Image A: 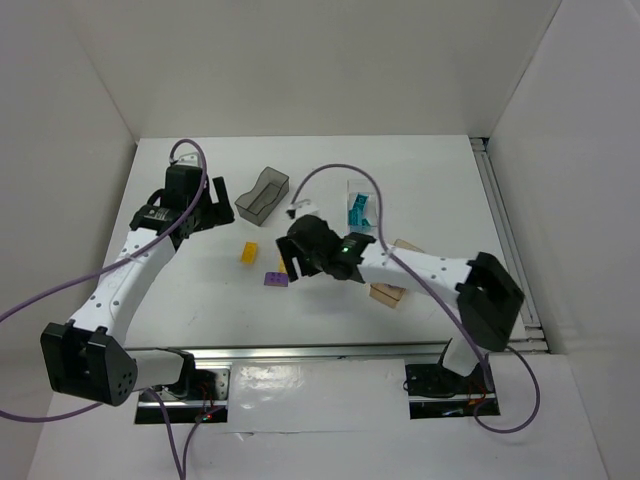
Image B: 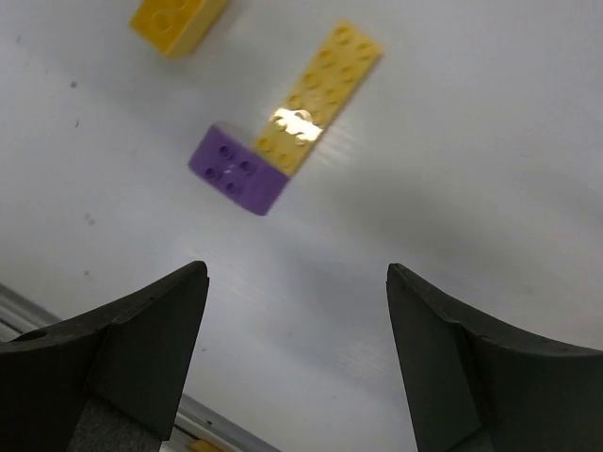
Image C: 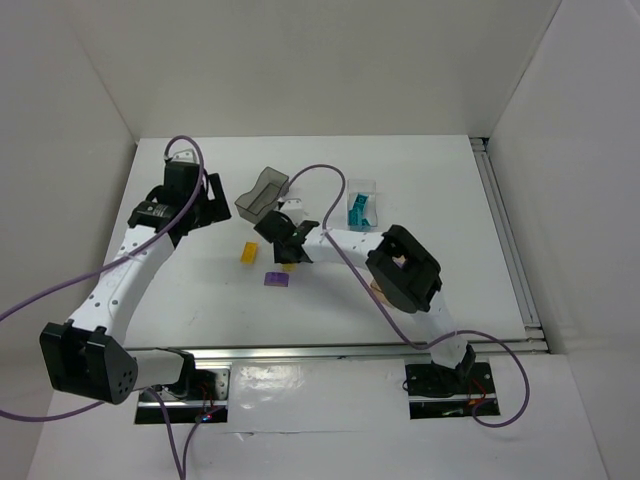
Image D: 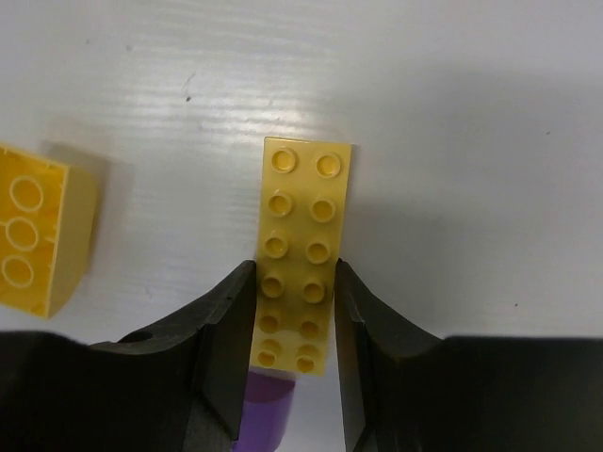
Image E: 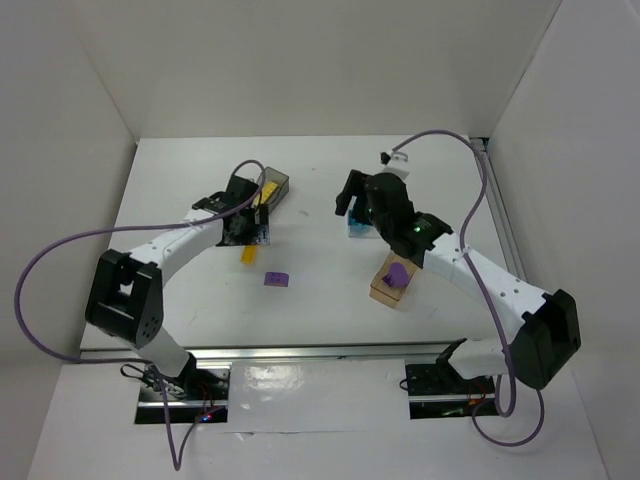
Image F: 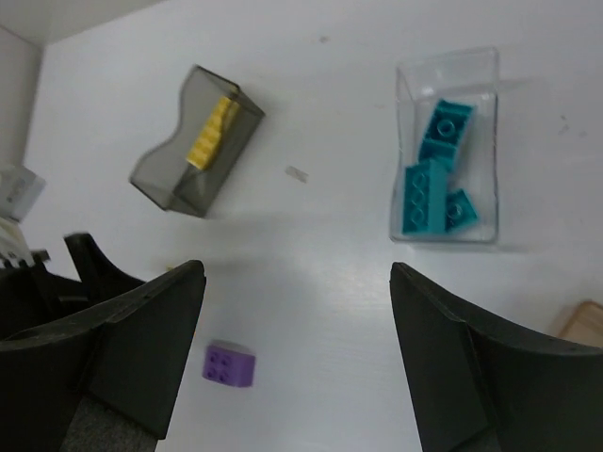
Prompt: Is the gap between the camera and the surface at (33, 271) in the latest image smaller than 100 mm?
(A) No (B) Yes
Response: (A)

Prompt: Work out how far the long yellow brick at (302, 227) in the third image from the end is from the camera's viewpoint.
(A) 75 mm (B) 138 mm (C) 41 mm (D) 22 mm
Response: (B)

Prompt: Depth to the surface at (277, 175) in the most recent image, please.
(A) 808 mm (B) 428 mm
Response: (B)

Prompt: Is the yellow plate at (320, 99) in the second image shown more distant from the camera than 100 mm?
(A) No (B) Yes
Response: (B)

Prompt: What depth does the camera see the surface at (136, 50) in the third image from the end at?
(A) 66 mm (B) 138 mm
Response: (B)

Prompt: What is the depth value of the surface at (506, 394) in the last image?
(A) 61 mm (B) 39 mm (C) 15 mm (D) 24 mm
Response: (A)

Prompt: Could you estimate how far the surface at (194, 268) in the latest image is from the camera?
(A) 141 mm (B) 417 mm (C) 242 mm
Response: (A)

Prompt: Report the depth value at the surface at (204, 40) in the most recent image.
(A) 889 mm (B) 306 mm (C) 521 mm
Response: (C)

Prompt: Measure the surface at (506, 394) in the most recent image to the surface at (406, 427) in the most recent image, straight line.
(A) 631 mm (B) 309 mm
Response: (B)

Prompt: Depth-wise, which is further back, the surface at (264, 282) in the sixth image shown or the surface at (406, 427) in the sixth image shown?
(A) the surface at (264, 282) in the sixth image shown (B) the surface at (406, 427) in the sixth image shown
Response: (A)

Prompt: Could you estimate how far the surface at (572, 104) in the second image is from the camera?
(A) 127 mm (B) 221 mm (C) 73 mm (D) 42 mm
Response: (B)

